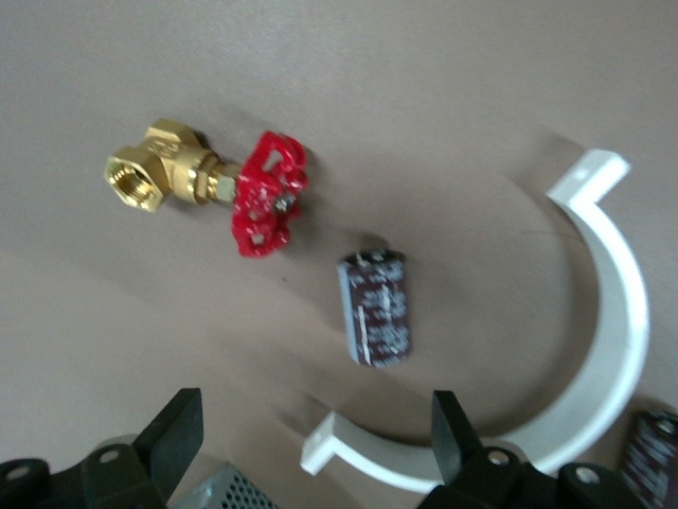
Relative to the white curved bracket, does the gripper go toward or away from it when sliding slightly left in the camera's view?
away from

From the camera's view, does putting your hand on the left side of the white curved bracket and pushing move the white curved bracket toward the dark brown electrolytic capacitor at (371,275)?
no

